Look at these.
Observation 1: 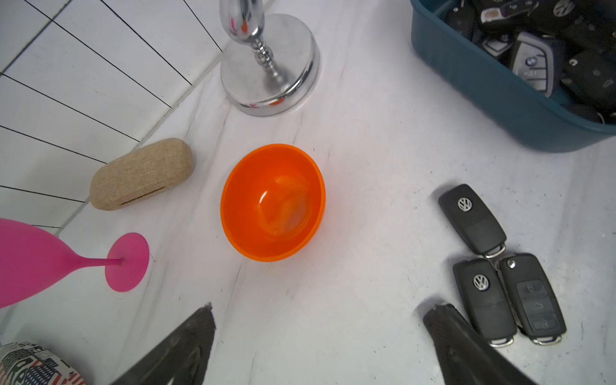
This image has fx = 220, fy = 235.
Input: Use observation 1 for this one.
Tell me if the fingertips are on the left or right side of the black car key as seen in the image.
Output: Left
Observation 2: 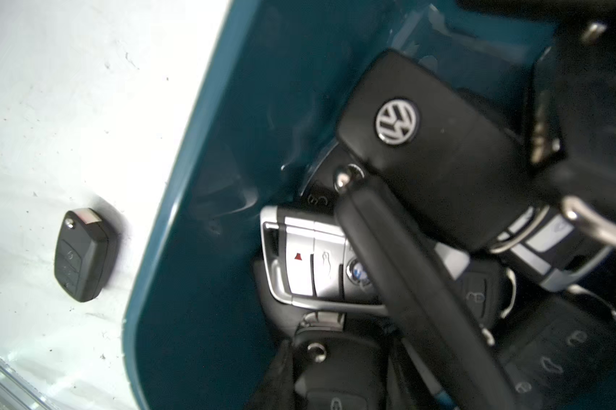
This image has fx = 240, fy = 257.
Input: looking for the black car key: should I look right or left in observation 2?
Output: Left
